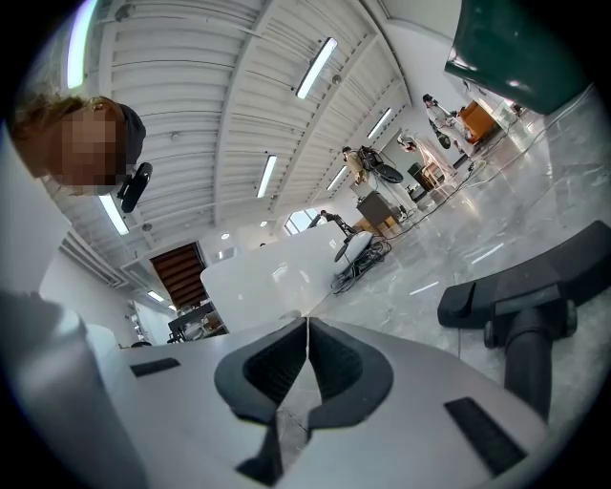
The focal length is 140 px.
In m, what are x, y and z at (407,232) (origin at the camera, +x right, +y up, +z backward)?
(0.791, 0.119, -1.018)

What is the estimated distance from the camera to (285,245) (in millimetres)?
1106

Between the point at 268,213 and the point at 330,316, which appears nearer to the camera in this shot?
the point at 330,316

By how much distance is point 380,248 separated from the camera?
0.98m

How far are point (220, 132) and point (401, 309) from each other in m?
2.96

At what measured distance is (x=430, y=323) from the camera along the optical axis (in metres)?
0.18

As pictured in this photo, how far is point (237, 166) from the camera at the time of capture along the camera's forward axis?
8.725 feet

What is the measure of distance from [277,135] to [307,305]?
3286 millimetres

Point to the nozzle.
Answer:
(535, 287)

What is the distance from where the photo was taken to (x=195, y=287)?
3.76 metres

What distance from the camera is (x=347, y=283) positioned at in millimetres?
985

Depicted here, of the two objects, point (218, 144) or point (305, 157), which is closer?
point (218, 144)

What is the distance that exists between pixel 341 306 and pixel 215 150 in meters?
3.08

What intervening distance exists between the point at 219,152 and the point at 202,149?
1.068 ft

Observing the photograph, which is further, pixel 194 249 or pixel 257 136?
pixel 194 249

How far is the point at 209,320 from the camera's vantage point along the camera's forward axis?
2.53 m

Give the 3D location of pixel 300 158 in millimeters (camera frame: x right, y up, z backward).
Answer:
(-199, 2262, -3306)

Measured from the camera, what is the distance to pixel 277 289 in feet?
2.90
